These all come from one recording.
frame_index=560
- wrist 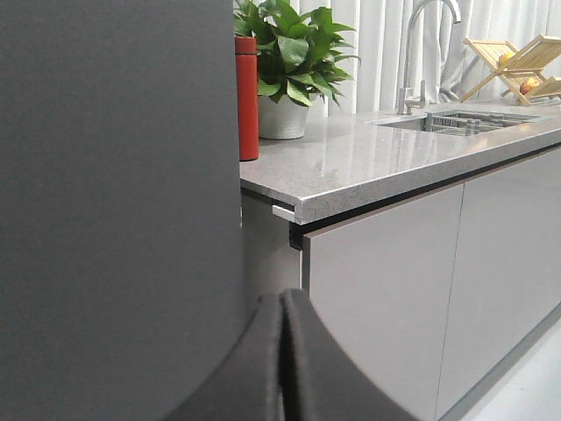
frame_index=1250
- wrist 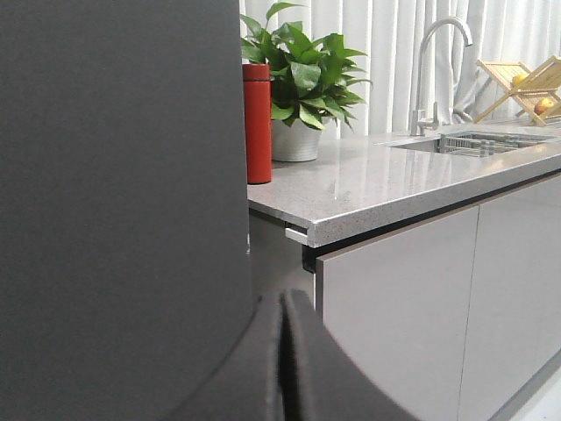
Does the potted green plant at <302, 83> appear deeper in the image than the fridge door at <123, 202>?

Yep

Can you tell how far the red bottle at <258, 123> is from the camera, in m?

0.85

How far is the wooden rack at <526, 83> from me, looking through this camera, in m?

1.97

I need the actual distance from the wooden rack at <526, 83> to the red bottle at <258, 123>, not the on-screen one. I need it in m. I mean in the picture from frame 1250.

1.65

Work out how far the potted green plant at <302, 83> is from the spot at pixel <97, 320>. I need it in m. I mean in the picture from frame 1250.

0.70

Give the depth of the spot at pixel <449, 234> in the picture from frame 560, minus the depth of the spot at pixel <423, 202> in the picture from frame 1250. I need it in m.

0.16

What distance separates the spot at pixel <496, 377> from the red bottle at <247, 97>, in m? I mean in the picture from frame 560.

1.30

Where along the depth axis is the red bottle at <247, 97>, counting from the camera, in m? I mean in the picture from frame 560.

0.84

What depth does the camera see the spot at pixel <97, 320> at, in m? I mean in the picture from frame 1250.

0.42

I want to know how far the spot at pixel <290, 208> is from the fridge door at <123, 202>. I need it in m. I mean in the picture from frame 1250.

0.34

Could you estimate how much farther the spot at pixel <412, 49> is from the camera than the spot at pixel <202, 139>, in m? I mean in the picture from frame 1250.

1.26

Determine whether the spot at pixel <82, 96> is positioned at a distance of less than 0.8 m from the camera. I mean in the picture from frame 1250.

Yep

